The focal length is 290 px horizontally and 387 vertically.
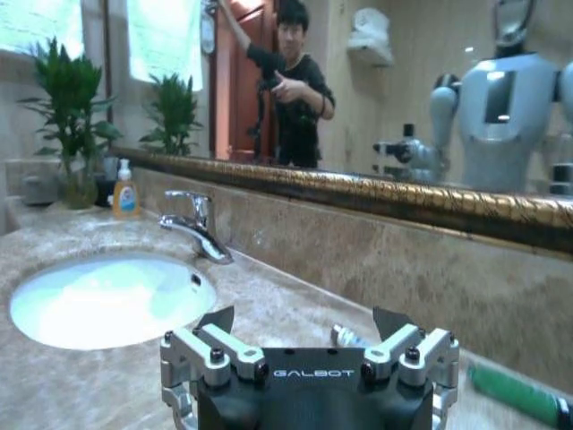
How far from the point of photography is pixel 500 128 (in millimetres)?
1041

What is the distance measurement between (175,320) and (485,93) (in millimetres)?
1192

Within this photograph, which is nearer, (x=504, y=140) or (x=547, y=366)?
(x=547, y=366)

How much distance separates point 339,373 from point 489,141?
1216 mm

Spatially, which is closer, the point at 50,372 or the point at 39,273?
the point at 50,372

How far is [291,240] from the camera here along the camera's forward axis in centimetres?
64.7

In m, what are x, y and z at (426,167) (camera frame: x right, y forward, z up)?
(0.547, 1.155, 0.160)

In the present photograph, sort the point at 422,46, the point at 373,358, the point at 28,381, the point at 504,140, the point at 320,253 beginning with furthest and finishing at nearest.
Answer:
1. the point at 422,46
2. the point at 504,140
3. the point at 320,253
4. the point at 28,381
5. the point at 373,358

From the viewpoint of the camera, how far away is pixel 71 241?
0.771 metres

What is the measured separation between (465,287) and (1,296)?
75.4cm

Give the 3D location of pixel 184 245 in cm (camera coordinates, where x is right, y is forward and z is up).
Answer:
(-29.2, 81.3, -4.9)

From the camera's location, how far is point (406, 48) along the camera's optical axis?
2858mm

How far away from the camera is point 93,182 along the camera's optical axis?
116.0 cm

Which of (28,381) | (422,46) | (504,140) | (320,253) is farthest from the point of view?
(422,46)

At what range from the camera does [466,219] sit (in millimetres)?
410

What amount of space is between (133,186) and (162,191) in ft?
0.443

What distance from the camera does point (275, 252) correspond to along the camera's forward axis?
2.237 ft

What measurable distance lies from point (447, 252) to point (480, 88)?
90.9cm

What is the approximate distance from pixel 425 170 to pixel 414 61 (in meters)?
2.103

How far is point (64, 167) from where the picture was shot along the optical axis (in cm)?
113.2

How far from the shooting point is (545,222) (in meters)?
0.347

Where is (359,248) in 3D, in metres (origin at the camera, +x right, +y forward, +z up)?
(0.128, 0.532, -0.037)

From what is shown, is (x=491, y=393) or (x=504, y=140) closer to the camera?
(x=491, y=393)
